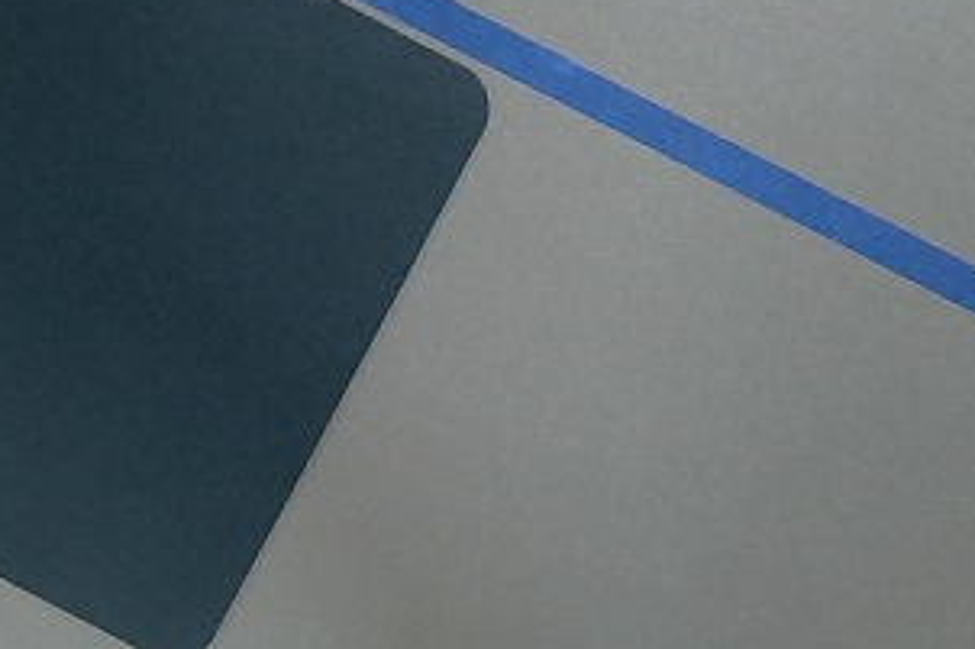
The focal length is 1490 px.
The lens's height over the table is 14.3 inches.
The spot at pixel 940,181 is 0.0 inches above the table.
